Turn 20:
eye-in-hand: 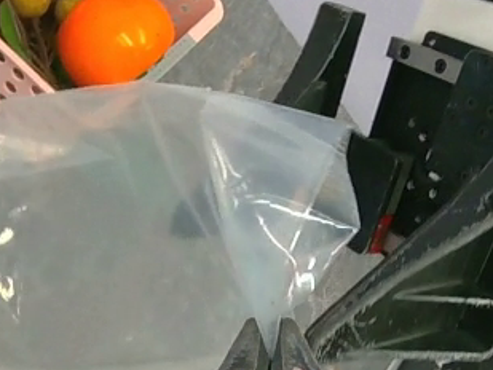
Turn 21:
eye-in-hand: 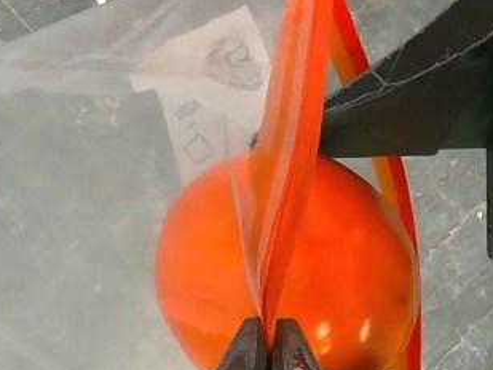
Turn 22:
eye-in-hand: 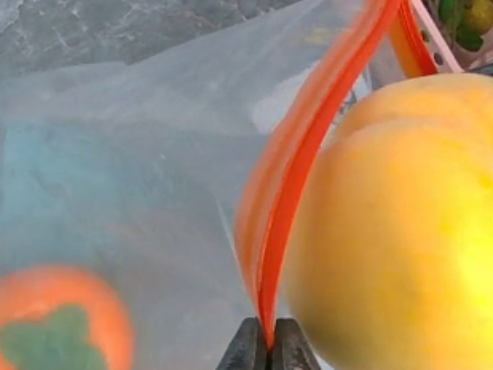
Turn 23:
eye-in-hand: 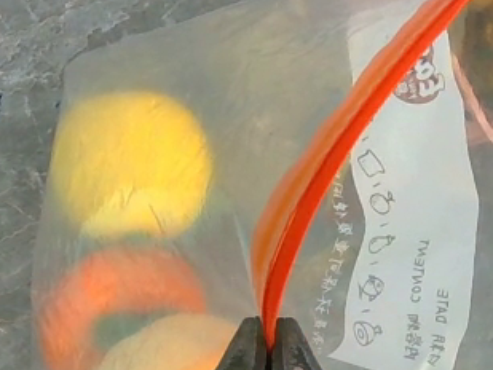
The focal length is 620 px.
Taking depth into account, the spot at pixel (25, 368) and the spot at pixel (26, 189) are 102 millimeters apart.
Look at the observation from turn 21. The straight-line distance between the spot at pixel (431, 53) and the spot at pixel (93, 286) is 250 millimeters.
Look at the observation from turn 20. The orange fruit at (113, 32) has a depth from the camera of 418 millimeters.
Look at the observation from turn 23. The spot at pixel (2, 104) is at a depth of 371 millimeters.
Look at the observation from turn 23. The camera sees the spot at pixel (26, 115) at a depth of 374 millimeters.
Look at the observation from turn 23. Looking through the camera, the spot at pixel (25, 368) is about 346 millimeters away.
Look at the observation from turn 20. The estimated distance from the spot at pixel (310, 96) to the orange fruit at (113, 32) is 193 millimeters.
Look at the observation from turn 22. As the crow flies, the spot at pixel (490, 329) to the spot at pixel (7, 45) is 323 millimeters.
